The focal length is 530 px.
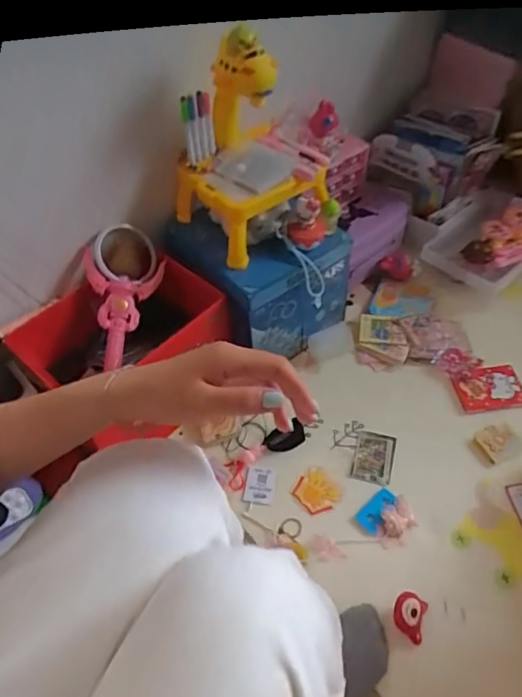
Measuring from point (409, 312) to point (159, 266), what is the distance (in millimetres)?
492

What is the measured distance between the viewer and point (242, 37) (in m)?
0.752

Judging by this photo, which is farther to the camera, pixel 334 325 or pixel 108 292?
pixel 334 325

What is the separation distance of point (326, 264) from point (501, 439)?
41.1 centimetres

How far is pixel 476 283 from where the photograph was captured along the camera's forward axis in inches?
42.04

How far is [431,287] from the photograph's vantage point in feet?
3.664

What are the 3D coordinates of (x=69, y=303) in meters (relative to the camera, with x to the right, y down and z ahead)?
(-0.315, -0.074, 0.867)

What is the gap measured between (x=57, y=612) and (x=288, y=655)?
0.552ft

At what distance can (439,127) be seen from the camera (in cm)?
117.4

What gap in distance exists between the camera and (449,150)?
1190mm

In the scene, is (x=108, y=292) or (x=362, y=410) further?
(x=362, y=410)

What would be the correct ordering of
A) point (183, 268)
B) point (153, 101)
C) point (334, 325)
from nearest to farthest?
point (153, 101)
point (183, 268)
point (334, 325)

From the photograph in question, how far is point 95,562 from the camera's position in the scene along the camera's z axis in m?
0.377

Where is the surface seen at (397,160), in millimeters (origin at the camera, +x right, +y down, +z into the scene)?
(298, -409, 1151)

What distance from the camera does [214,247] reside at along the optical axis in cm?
89.8

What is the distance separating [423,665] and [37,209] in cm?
89.4

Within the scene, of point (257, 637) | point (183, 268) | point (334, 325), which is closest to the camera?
point (257, 637)

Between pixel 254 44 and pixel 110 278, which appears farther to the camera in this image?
pixel 110 278

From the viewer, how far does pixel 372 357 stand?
101.0 centimetres

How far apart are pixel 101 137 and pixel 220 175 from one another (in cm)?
19.9

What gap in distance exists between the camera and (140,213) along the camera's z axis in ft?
2.919

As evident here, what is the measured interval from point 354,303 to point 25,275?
651 mm

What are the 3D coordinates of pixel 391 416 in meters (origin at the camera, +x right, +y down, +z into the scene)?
(0.230, 0.119, 0.928)
